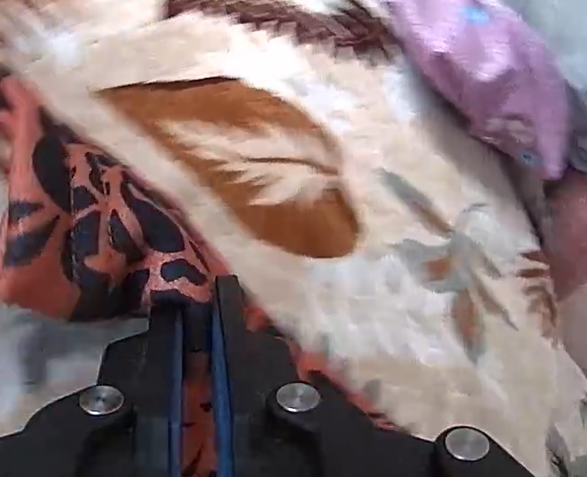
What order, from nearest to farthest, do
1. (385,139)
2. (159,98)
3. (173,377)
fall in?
1. (173,377)
2. (159,98)
3. (385,139)

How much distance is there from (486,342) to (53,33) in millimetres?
364

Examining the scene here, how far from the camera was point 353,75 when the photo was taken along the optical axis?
412mm

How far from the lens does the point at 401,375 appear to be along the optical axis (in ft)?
1.031

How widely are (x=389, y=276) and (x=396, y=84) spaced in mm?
177

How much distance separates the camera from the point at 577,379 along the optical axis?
52.2 centimetres

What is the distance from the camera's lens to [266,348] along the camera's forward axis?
0.297 ft

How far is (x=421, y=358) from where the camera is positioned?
331mm

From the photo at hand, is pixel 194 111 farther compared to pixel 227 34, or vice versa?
pixel 227 34

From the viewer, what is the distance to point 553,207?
545mm

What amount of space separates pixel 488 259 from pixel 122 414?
424mm

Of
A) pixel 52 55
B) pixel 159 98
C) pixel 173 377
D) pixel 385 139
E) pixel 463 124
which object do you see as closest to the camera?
pixel 173 377

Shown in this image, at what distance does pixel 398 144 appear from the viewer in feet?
1.365

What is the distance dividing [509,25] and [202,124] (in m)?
0.296

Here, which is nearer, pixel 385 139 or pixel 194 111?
pixel 194 111

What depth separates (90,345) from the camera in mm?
198

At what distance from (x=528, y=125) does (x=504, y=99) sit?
38mm

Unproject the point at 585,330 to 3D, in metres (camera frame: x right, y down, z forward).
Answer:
(0.332, 0.113, 0.555)

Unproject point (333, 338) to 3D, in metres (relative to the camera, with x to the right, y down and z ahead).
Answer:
(0.022, 0.053, 0.290)

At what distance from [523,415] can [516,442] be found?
1.17 inches

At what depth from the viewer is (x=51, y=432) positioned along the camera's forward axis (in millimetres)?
67

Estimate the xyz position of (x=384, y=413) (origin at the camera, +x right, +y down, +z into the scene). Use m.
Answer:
(0.052, 0.097, 0.293)

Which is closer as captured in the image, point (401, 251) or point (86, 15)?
point (86, 15)
